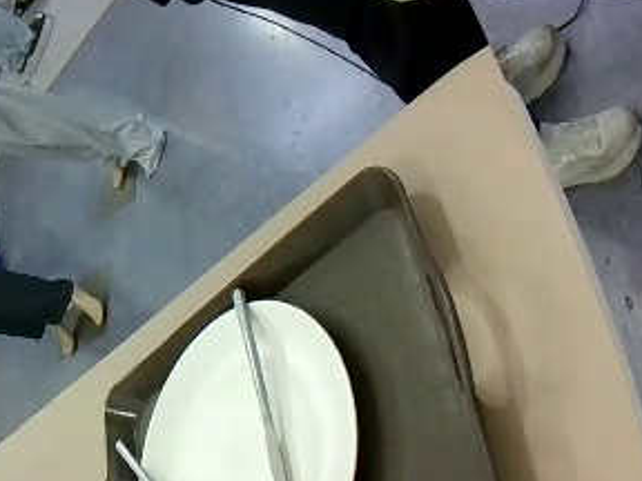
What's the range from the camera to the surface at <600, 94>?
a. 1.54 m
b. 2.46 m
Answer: a
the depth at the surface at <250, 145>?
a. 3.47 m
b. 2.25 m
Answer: b
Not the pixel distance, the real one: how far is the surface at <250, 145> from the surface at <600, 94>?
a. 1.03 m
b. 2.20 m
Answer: a
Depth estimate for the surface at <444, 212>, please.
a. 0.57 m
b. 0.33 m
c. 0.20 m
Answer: a
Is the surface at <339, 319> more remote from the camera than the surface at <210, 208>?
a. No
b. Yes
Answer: a
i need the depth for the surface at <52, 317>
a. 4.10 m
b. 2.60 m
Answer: b
